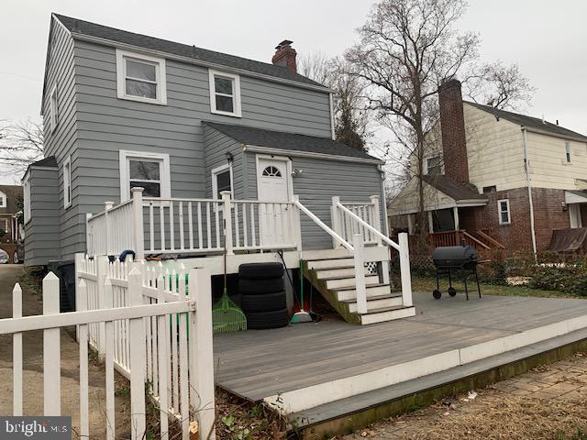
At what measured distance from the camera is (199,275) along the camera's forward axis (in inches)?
101

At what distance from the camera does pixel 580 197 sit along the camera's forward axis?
736 inches

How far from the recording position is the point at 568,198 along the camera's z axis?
19.2 m

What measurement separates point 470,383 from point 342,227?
5338 mm

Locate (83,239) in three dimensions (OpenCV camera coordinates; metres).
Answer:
(-4.31, 0.40, 8.59)

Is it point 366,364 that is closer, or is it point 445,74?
point 366,364

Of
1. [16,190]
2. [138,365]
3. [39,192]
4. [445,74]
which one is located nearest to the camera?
[138,365]

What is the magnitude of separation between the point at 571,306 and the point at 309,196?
586 cm

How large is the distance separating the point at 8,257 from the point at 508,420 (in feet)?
112

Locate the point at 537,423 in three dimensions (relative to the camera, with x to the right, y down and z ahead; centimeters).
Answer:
(170, 141, 292)

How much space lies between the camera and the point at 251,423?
288cm

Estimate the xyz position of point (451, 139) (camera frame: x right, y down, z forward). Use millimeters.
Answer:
(7276, -3691, 19297)

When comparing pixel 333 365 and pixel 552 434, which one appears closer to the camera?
pixel 552 434

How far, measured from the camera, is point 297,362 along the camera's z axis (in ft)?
13.3

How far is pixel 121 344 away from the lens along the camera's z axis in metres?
4.04

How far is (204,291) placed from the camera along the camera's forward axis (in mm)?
2570

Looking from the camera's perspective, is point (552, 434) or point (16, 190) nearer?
point (552, 434)

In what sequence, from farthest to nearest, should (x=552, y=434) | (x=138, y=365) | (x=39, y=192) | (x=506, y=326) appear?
(x=39, y=192) > (x=506, y=326) > (x=552, y=434) > (x=138, y=365)

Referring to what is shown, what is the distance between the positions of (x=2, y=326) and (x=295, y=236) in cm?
571

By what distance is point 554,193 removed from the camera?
18.8m

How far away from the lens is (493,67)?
24.5m

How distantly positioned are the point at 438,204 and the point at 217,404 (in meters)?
16.3

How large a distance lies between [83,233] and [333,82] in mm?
17489
